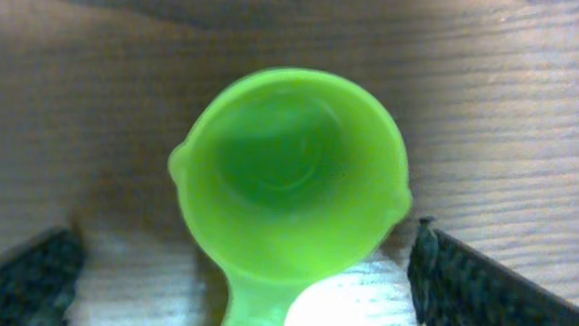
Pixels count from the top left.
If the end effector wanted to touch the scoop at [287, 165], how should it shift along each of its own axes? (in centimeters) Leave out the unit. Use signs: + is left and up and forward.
-1.1, 2.0, 0.9
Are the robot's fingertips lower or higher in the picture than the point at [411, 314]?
higher
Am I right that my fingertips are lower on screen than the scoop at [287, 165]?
yes
